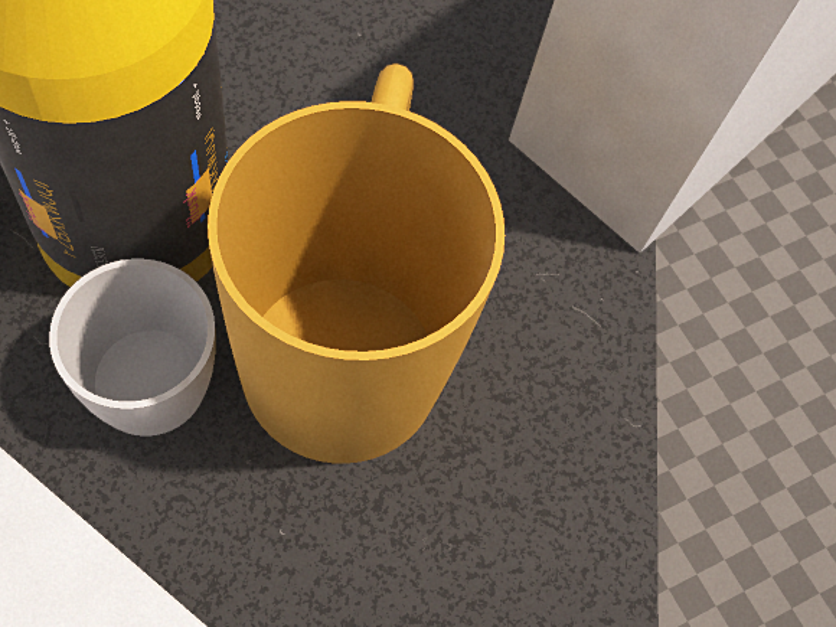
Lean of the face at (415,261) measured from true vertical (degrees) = 3 degrees
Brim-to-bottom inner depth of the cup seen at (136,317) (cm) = 3.6 centimeters
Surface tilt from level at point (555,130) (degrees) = 90 degrees
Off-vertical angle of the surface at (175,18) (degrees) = 31 degrees
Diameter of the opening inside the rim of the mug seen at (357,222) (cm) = 6.7 centimeters
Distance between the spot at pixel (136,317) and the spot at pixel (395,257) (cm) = 8.3 centimeters
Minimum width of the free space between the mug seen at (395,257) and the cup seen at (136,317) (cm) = 0.4 centimeters
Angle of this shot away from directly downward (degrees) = 26 degrees
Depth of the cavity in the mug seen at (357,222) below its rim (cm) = 8.9 centimeters
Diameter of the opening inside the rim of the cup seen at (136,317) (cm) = 4.2 centimeters
